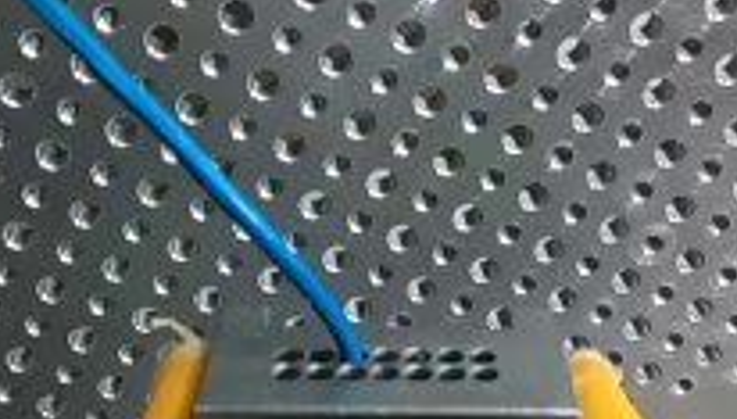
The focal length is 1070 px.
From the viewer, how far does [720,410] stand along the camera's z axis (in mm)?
363

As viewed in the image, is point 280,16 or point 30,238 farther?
point 30,238

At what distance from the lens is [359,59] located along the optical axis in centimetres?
28.3

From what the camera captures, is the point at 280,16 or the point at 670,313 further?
the point at 670,313

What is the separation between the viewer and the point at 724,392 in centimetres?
35.8

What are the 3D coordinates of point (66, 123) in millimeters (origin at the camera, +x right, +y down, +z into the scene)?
(-80, -23, 285)

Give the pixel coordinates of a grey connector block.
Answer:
[381,388]

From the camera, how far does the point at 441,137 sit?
0.297 m

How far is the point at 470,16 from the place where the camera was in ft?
0.926

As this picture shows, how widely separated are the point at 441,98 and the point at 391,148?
0.77 inches

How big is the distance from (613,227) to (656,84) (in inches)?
1.81

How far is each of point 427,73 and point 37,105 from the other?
0.335ft

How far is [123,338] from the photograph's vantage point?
324mm

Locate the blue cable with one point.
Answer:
(94, 62)

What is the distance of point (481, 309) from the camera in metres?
0.331

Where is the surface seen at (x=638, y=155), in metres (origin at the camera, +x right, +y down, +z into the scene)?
(0.077, -0.015, 0.306)

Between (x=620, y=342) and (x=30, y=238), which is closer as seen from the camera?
(x=30, y=238)

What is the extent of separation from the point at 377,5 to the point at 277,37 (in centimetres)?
2.8

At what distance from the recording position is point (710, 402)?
360 mm
